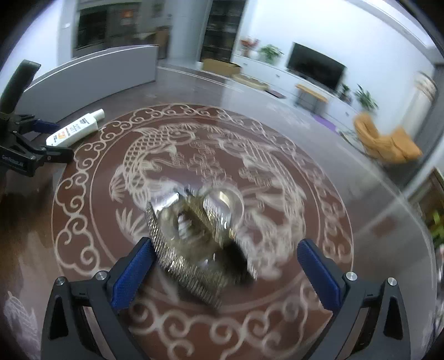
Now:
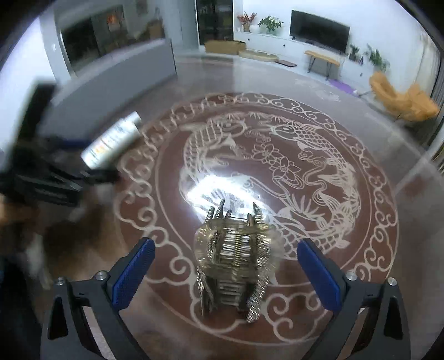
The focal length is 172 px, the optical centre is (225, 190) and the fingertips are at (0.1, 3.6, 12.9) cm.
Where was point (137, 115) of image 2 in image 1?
[102, 111]
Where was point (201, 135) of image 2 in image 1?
[148, 138]
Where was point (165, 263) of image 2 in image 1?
[78, 251]
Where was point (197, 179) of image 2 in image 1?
[128, 178]
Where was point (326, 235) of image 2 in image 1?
[251, 258]
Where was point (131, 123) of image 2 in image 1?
[93, 117]
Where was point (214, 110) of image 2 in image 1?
[171, 118]
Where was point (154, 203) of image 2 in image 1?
[85, 193]
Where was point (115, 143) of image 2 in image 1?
[74, 131]
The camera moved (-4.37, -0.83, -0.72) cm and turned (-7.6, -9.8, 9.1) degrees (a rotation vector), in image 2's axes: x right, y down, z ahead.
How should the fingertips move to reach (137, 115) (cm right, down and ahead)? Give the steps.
Match in image 1: (102, 111)
Lens distortion: too large to triangulate
Depth ≈ 21.3 cm
Right of the camera ≈ -13.1 cm
Down from the camera ≈ -11.2 cm
Offset = (right, down, depth) - fingertips = (-13.1, -11.2, 21.3) - (0.1, 3.6, 12.9) = (-13.2, -14.8, 8.4) cm
Between the fingers? no
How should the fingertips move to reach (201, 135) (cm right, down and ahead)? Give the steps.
Match in image 1: (148, 138)
Lens distortion: too large to triangulate
Depth ≈ 20.3 cm
Right of the camera ≈ -3.0 cm
Down from the camera ≈ -6.9 cm
Offset = (right, down, depth) - fingertips = (-3.0, -6.9, 20.3) - (0.1, 3.6, 12.9) = (-3.1, -10.5, 7.4) cm
Between the fingers? no
